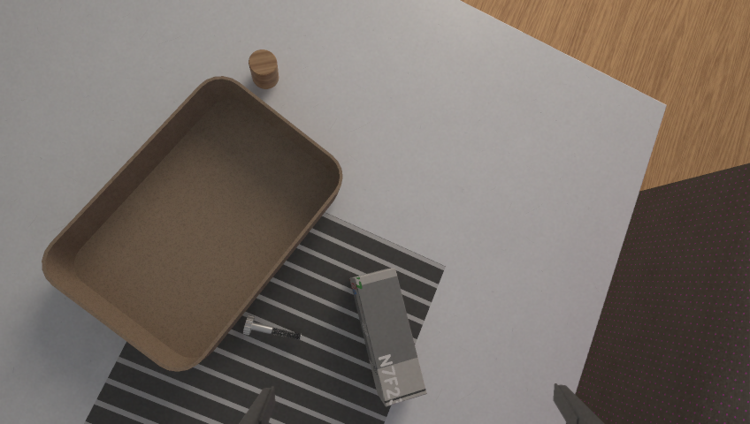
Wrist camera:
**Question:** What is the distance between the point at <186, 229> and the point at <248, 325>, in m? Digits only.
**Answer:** 0.118

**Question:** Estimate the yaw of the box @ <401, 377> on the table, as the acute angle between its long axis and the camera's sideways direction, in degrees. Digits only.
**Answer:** 76

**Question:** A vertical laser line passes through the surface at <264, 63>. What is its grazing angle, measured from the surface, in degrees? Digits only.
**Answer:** 90

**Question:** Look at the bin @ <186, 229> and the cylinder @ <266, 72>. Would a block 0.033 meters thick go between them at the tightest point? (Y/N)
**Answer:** N.

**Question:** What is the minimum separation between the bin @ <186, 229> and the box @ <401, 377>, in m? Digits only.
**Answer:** 0.064

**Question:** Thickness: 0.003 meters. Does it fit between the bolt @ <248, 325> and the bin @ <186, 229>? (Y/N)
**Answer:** Y.

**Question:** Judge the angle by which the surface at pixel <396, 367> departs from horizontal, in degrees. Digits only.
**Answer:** 0

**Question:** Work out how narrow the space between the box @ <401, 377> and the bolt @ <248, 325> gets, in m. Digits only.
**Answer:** 0.061

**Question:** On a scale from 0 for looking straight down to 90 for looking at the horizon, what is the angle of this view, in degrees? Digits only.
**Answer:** 12

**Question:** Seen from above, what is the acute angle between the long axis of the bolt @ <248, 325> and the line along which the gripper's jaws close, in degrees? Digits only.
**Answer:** 14

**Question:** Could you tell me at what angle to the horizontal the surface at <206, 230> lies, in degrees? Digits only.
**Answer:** 0

